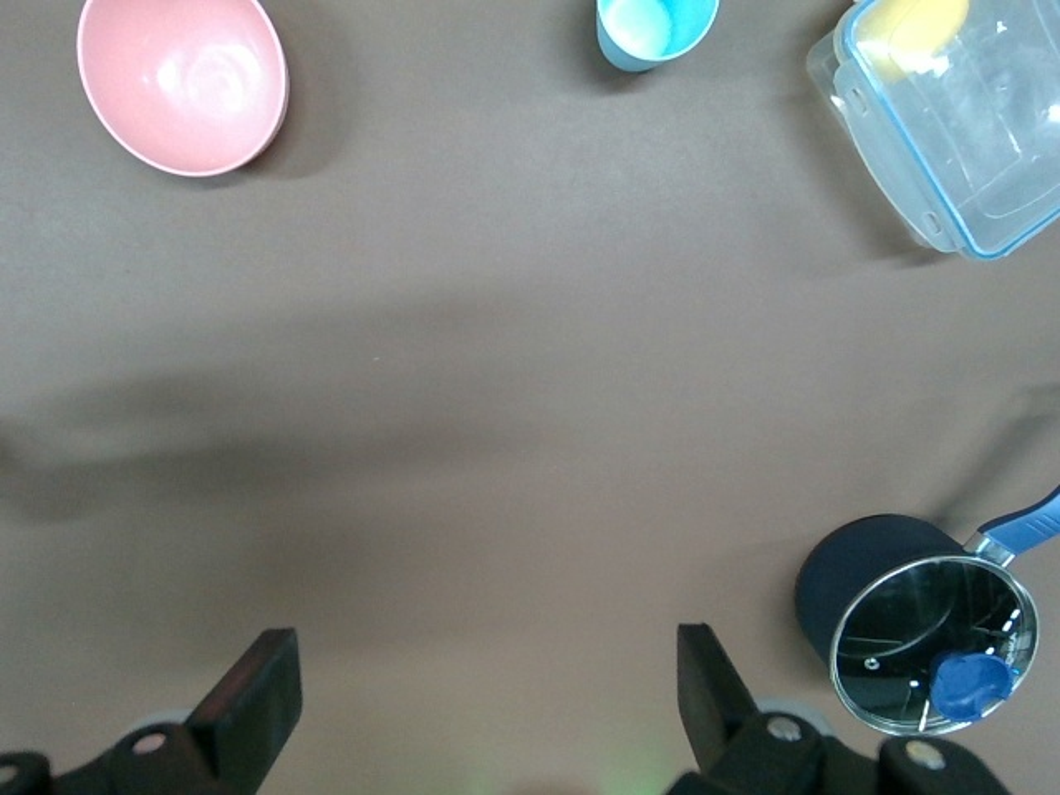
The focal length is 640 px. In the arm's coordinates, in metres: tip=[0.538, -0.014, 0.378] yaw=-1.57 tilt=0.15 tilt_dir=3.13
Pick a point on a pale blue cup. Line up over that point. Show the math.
Pale blue cup: pixel (641, 33)
Spot straight below the gripper: (517, 353)
Gap right in the image ≈ 0.093 m
Gap up in the image ≈ 0.237 m
Image right, in the arm's axes = (cos(yaw), sin(yaw)) = (cos(-1.57), sin(-1.57)) = (0.001, -1.000)
Image up, in the arm's axes = (-sin(yaw), cos(yaw)) = (1.000, 0.001)
Move = gap right · image right + gap up · image up = 0.093 · (0.001, -1.000) + 0.237 · (1.000, 0.001) = (0.237, -0.093) m
Goal = tip + move = (0.538, -0.014) + (0.237, -0.093) = (0.775, -0.107) m
Length of the move = √(0.237² + (-0.093)²) = 0.255 m
Already lined up (within 0.02 m)? 0.255 ≥ 0.02, so no
